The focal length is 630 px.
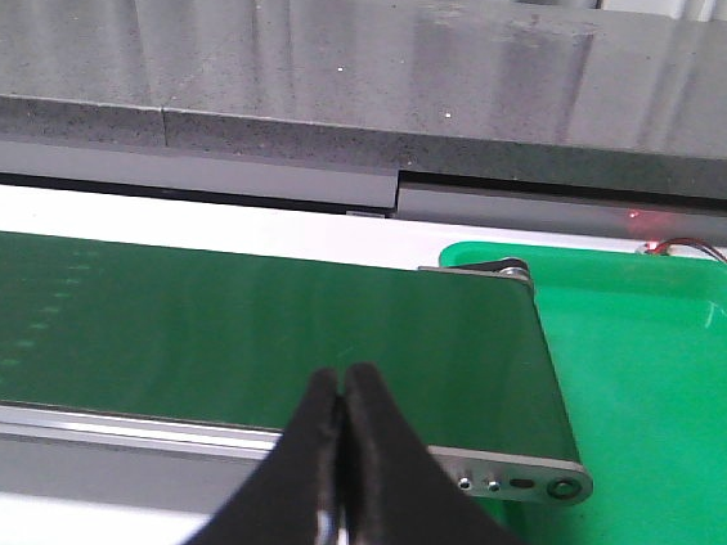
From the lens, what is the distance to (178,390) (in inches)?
12.81

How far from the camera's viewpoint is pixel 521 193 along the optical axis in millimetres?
603

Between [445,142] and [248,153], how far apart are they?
180mm

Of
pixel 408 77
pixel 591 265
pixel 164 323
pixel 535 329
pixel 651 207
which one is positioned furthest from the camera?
pixel 408 77

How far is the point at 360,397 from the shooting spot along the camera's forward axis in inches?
3.89

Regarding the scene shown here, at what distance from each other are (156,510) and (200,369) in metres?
0.08

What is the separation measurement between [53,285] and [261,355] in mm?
143

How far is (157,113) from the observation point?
558 millimetres

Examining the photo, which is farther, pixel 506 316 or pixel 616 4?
pixel 616 4

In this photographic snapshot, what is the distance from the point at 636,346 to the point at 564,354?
0.06 m

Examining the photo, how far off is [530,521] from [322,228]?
1.047ft

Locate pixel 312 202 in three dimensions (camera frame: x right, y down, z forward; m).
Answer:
(-0.050, -0.068, 0.611)

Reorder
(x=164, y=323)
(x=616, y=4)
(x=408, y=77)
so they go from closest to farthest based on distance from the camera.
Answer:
(x=164, y=323) → (x=408, y=77) → (x=616, y=4)

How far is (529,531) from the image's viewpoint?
353mm

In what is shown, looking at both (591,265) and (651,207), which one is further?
(651,207)

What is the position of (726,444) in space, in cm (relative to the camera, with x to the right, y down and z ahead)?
(22.8, 10.8, 41.6)

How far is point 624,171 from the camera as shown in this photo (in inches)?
22.60

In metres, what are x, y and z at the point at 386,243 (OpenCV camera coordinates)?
(0.021, -0.026, 0.578)

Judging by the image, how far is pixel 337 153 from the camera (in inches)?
22.65

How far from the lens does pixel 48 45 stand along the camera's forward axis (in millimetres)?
668

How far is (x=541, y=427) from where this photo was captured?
326 mm

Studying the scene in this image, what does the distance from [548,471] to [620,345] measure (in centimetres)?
21.6
